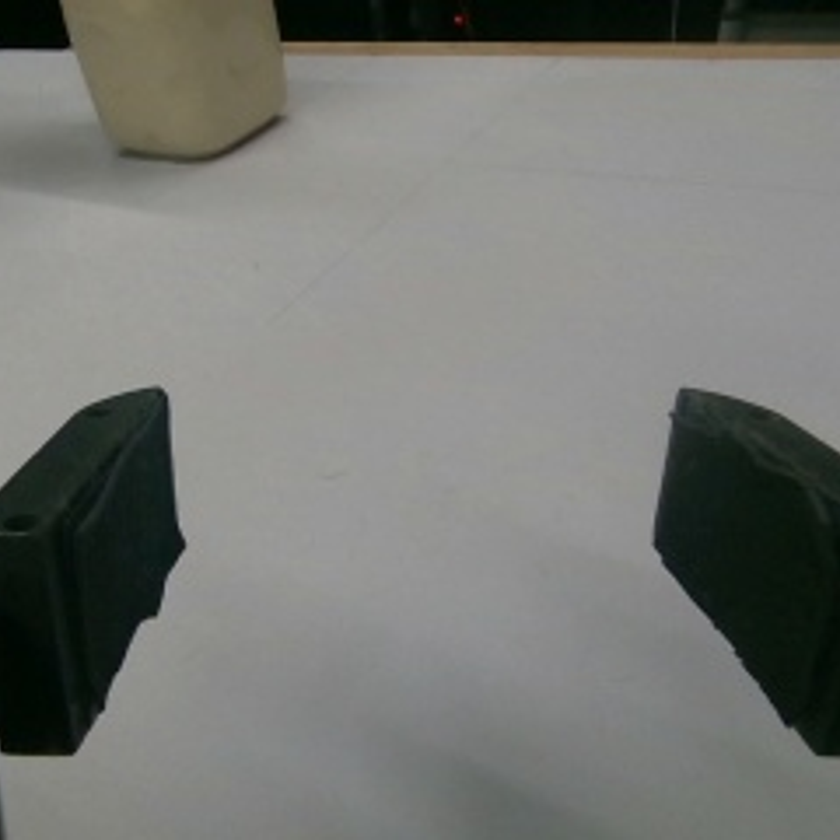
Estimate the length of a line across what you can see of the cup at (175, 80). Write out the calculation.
Real size ≈ 9.7 cm
Opposite edges: (85, 80), (285, 80)
Apparent size = 285 − 85 = 200 px
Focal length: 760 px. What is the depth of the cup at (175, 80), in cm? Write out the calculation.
Distance = focal length × real size ÷ apparent size = 760 × 9.7 ÷ 200 = 36.9 cm
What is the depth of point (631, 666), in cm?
14.0
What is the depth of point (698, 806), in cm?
12.1
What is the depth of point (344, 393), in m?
0.214
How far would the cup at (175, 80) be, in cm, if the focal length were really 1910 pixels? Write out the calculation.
Distance = focal length × real size ÷ apparent size = 1910 × 9.7 ÷ 200 = 92.6 cm
